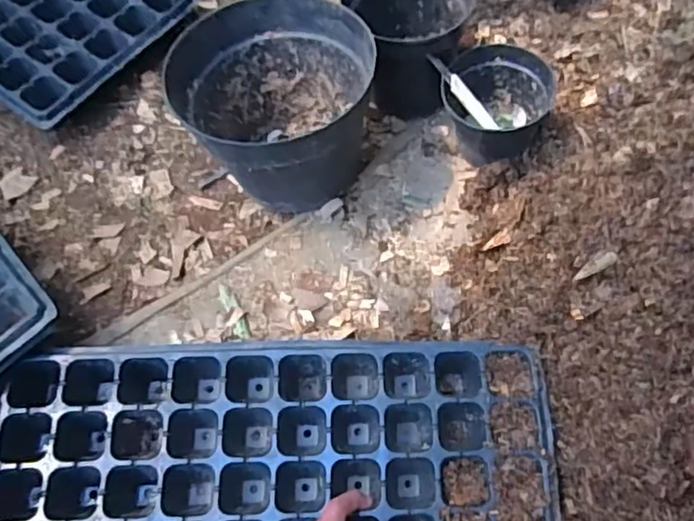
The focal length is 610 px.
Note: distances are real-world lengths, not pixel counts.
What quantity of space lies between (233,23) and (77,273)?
33.8 cm

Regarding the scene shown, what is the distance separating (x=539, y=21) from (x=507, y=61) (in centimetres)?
20.6

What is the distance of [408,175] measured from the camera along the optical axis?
77.2cm

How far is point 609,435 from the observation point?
0.56 meters

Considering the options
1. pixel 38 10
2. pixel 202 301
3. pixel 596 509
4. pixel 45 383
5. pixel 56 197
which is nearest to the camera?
pixel 596 509

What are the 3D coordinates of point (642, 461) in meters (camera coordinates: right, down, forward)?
(0.282, 0.192, 0.538)

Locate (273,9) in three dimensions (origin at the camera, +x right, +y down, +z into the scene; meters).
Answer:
(-0.078, -0.282, 0.730)

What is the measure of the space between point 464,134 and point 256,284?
1.006 feet

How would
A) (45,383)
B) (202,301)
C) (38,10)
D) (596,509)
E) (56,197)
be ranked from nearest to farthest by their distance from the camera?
1. (596,509)
2. (45,383)
3. (202,301)
4. (56,197)
5. (38,10)

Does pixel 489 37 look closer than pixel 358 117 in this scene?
No

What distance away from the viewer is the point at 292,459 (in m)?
0.57

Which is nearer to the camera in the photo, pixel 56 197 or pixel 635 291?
pixel 635 291

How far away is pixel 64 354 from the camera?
0.63m

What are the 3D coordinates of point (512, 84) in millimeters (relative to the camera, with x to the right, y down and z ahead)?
(211, -219, 767)

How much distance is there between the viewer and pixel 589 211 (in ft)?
2.06

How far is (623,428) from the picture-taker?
55.6 cm

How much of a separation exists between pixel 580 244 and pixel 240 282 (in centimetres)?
38.2

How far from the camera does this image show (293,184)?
0.69 m

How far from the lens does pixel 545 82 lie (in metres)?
0.72

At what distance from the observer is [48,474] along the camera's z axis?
580 mm

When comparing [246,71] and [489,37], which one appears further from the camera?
[489,37]

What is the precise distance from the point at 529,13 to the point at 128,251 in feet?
2.17

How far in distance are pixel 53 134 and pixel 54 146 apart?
17 mm
